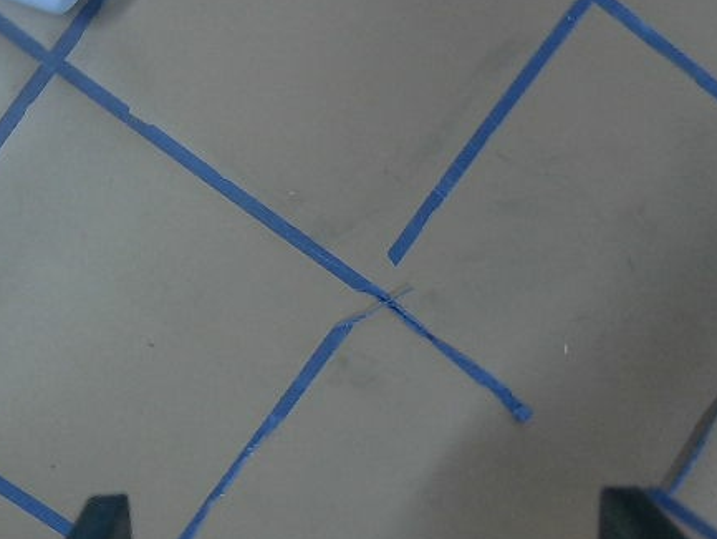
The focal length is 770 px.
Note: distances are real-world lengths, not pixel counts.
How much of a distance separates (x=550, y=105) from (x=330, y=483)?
0.28 metres

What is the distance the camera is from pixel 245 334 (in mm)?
488

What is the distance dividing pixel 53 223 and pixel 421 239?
0.759 ft

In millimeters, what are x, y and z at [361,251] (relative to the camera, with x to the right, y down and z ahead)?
(2, -12, 492)

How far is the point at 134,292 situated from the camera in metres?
0.48

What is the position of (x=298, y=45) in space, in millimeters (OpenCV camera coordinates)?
(-37, -139, 472)

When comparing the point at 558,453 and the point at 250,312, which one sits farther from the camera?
the point at 558,453

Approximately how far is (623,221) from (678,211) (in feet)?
0.12

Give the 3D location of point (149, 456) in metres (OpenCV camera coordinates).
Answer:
(-0.133, 0.119, 0.488)

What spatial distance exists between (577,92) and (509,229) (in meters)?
0.10

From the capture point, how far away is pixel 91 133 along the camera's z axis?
1.515ft

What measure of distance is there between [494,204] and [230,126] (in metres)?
0.17

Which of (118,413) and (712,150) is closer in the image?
(118,413)

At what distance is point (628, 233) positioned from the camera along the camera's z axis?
513 millimetres

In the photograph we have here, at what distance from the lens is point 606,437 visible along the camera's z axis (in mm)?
527

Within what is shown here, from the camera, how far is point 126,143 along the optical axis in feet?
1.53

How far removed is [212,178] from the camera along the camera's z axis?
474 millimetres

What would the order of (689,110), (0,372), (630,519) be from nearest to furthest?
(630,519) < (0,372) < (689,110)

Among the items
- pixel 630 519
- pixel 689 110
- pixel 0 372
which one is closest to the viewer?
pixel 630 519

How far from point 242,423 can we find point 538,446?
0.20m

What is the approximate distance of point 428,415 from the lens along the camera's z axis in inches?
20.05

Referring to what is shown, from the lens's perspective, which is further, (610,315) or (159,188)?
(610,315)

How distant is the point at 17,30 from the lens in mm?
450
